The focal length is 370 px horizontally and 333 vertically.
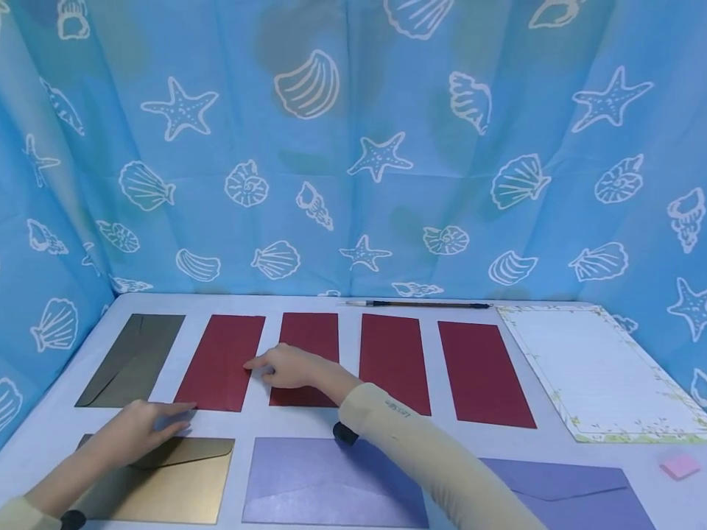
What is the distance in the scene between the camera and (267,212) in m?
0.64

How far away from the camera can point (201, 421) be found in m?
0.52

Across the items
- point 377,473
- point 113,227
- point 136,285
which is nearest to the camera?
point 377,473

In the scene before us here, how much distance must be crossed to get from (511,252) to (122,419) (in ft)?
2.27

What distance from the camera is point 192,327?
2.185 ft

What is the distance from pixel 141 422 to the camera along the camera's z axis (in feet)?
1.41

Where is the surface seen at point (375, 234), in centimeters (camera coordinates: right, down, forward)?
(3.9, -6.3, 68.3)

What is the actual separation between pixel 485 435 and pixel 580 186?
46.7 cm

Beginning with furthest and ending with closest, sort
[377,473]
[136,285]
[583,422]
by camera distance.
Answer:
[136,285] → [583,422] → [377,473]

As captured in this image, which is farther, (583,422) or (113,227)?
(113,227)

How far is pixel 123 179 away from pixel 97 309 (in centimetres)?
28.7

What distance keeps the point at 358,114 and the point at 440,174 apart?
0.17 m

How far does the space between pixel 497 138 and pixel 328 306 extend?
435 millimetres

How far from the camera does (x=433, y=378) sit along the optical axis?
0.61m

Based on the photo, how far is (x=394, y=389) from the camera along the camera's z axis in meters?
0.59

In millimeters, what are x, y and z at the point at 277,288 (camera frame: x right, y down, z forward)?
(-158, 56, 750)

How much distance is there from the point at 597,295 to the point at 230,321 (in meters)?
0.74

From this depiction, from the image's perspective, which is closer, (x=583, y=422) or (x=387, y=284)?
(x=583, y=422)

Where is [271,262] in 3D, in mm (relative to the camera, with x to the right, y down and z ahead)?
(-161, -6, 708)

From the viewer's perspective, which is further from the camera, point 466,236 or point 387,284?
point 387,284

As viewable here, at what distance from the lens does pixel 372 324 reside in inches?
27.97

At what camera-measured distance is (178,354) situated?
24.14 inches

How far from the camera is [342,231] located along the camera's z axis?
66.5 centimetres
